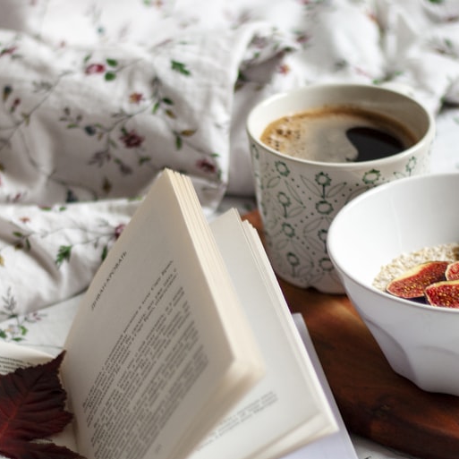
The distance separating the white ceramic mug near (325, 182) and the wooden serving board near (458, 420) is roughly 14.4 centimetres.
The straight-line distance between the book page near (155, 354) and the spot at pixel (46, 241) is 20.1 centimetres.
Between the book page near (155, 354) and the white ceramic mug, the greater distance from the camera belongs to the white ceramic mug.
